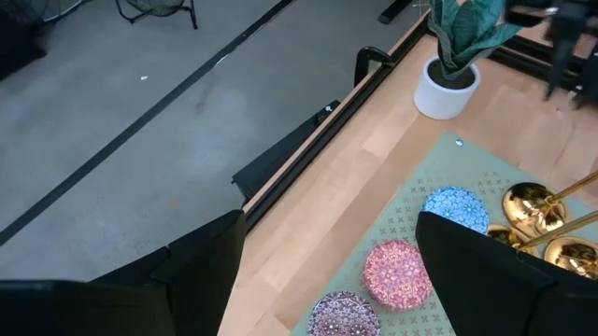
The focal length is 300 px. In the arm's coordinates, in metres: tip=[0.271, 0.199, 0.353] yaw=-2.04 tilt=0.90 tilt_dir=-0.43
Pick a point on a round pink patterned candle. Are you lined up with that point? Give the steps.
Round pink patterned candle: pixel (395, 275)
Going straight down, the gripper lands at: (325, 303)
Offset right in the image ≈ 0.066 m
Offset up in the image ≈ 0.023 m
Image right, in the arm's axes = (cos(yaw), sin(yaw)) = (cos(-2.04), sin(-2.04)) = (-0.452, -0.892)
Image up, in the arm's axes = (-sin(yaw), cos(yaw)) = (0.892, -0.452)
Move = offset right × image right + offset up × image up = 0.066 × (-0.452, -0.892) + 0.023 × (0.892, -0.452) = (-0.009, -0.069) m
Target = tip + move = (0.271, 0.199) + (-0.009, -0.069) = (0.262, 0.130) m
Distance to move = √((-0.009)² + (-0.069)²) = 0.070 m
Lined up (within 0.02 m)? 0.070 ≥ 0.02, so no
